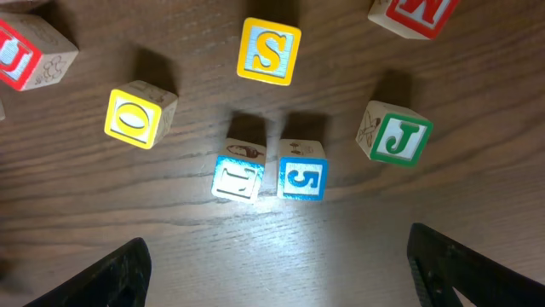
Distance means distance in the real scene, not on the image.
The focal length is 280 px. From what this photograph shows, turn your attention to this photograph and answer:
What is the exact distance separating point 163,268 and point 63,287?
204 millimetres

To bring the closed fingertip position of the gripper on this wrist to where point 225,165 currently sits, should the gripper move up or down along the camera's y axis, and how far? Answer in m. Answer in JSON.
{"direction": "up", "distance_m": 0.026}

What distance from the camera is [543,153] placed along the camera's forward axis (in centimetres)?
19.5

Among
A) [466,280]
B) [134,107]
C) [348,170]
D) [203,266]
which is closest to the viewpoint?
[466,280]

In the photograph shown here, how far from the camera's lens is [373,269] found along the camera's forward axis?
0.796ft

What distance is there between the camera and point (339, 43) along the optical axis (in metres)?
0.17

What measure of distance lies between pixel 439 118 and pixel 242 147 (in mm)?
136

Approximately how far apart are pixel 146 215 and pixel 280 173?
126 millimetres

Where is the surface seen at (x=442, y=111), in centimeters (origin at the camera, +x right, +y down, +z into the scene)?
(11.7, -2.8, 18.5)

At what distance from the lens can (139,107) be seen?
158mm

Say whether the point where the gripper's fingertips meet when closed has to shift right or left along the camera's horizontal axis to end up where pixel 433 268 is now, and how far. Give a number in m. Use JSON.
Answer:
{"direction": "right", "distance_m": 0.050}

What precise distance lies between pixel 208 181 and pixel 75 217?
12.0 centimetres

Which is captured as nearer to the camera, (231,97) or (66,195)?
(231,97)

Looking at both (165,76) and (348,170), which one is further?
(348,170)

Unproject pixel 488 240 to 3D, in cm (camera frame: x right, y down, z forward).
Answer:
(18.2, 7.3, 22.7)

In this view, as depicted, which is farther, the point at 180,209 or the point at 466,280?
the point at 180,209

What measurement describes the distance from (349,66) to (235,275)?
200 mm

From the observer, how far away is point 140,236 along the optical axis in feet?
0.77

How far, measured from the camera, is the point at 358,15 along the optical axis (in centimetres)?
16.3

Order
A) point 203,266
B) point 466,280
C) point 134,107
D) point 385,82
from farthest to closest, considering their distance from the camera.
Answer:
point 203,266
point 385,82
point 134,107
point 466,280

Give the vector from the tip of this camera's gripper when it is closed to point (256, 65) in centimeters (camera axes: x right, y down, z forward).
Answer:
(-0.7, -8.1, 5.3)

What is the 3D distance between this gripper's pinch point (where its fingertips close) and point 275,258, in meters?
0.16

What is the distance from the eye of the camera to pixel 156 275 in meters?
0.25

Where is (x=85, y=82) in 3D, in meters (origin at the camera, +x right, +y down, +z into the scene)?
(-0.122, -0.046, 0.182)

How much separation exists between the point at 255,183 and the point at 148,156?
0.286 feet

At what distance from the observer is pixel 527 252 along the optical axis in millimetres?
231

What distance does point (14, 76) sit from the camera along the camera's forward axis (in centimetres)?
15.3
